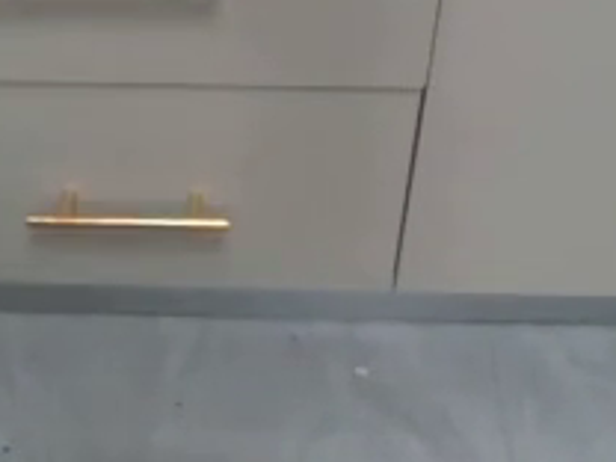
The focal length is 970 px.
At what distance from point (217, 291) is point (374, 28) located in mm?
366

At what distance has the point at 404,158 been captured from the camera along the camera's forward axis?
0.689m

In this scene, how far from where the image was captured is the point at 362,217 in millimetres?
739

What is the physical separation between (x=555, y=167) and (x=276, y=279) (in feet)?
0.787

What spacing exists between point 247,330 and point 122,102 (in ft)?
1.075

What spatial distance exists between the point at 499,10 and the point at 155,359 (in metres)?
0.467

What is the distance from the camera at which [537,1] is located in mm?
589

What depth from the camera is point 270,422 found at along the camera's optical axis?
861 mm

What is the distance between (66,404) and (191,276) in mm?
172

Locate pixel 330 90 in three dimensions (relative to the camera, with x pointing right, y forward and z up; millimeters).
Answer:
(12, 639, 94)

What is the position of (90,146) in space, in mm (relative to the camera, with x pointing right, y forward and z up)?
(-159, 682, 61)

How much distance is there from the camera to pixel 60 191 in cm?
72.0

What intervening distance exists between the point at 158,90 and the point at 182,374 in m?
0.331

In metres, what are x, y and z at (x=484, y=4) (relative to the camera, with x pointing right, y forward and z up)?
(0.106, 0.589, 0.139)

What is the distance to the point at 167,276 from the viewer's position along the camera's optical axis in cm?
80.7

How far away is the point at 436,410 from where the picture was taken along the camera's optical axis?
87.7 cm

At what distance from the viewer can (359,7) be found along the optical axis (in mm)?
588

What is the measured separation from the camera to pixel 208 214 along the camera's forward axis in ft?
2.420
